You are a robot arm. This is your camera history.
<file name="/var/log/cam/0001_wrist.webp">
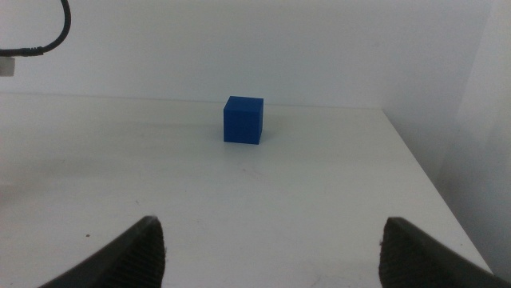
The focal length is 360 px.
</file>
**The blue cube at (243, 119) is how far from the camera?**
Approximately 489 mm

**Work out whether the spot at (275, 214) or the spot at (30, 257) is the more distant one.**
The spot at (275, 214)

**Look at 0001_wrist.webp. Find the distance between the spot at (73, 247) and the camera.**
Approximately 329 mm

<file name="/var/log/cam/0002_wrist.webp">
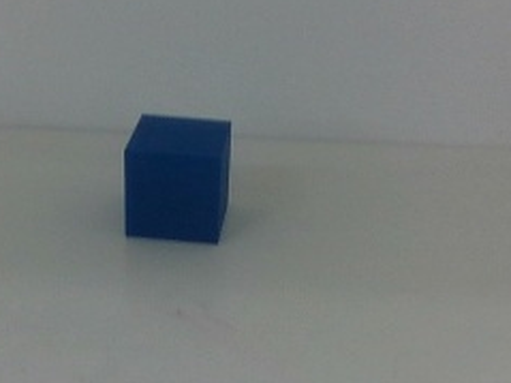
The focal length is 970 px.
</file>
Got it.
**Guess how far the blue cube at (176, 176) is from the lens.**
Approximately 487 mm

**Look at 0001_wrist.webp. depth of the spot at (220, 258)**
Approximately 322 mm

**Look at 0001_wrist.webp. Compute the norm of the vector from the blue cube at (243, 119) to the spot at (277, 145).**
Approximately 62 mm

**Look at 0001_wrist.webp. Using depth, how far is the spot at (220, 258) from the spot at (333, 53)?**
Approximately 407 mm

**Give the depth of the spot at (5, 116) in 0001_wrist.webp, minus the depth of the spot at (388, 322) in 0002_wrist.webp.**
93 mm

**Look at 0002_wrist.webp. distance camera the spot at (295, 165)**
Approximately 609 mm

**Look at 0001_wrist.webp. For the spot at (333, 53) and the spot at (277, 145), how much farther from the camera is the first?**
Approximately 89 mm

